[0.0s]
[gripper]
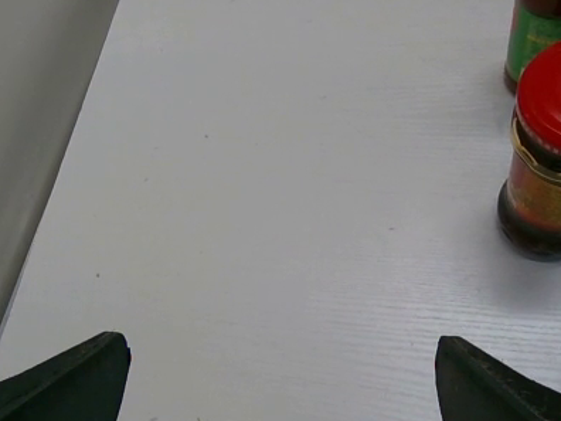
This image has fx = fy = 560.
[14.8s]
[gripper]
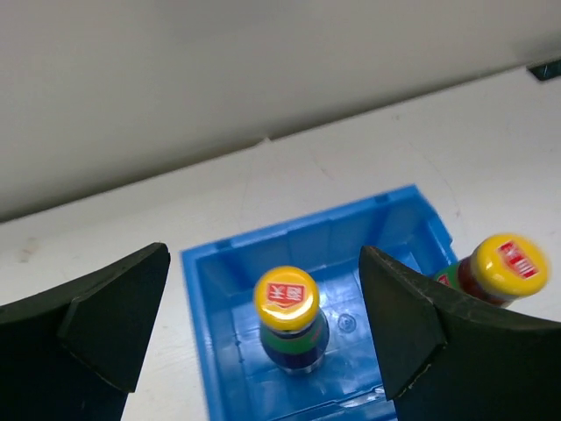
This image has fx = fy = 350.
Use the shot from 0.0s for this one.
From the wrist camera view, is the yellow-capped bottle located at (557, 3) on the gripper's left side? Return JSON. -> {"value": false}
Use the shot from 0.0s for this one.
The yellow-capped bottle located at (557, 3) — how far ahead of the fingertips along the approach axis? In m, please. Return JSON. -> {"value_m": 0.253}
